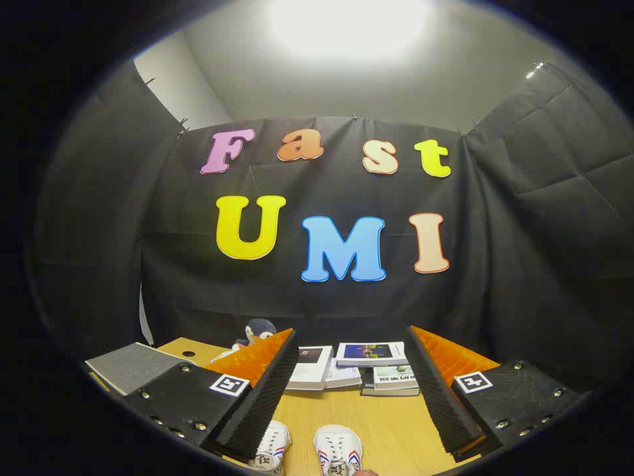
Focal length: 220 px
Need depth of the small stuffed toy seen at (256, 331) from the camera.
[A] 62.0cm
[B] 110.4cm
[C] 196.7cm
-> [A] 62.0cm
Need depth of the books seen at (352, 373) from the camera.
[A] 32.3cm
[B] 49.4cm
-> [B] 49.4cm
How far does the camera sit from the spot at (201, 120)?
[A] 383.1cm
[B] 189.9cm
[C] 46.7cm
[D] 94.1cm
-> [B] 189.9cm
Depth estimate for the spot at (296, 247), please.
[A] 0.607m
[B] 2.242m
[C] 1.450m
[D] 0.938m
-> [D] 0.938m
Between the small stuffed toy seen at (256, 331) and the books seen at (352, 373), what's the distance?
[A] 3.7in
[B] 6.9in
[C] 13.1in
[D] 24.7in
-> [C] 13.1in
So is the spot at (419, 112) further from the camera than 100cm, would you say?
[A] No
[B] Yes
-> [B] Yes
